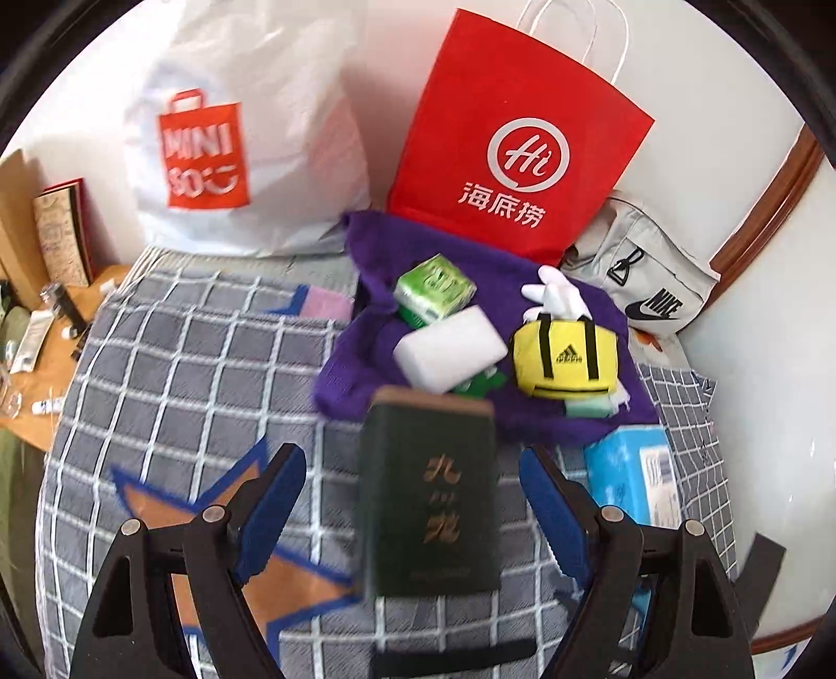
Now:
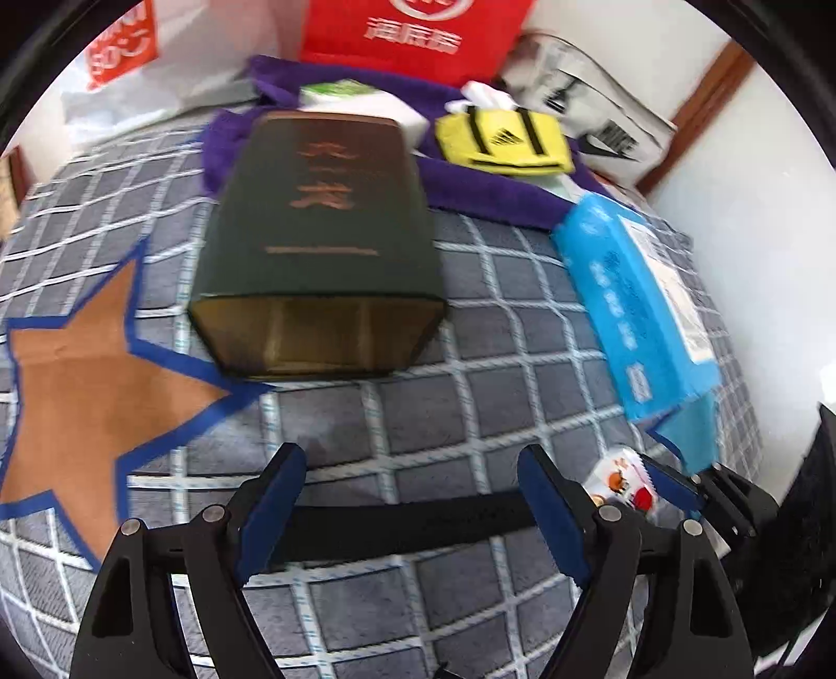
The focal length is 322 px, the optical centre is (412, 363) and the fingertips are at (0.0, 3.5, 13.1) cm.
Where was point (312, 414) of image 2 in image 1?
[403, 609]
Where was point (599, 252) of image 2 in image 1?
[614, 480]
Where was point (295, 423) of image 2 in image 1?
[393, 611]
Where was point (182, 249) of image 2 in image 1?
[307, 475]
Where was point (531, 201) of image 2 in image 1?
[576, 436]
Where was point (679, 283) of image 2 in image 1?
[673, 495]
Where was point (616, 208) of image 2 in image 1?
[640, 437]
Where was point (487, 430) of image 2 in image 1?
[502, 611]
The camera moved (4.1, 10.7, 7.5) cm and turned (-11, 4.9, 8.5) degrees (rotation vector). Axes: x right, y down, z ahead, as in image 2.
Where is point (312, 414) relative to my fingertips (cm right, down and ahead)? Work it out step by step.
Match in image 1: (403, 609)
Lens distortion: too large to triangulate
Depth by eye ≈ 12.5 cm
Right of the camera ≈ -4.1 cm
Down from the camera ≈ 2.1 cm
Offset = (right, down, depth) - fingertips = (-4.1, 2.1, 12.5) - (0.0, 3.5, 13.1) = (-4.1, -1.4, -0.6) cm
Is that point where the fingertips would close? maybe
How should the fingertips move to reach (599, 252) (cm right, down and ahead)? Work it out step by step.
Match in image 1: (614, 480)
Lens distortion: too large to triangulate
Depth by eye ≈ 18.5 cm
Right of the camera ≈ 12.8 cm
Down from the camera ≈ -7.7 cm
Offset = (right, down, depth) - fingertips = (12.8, -7.7, 18.5) - (0.0, 3.5, 13.1) = (12.8, -11.2, 5.4) cm
Is that point where the fingertips would close? no
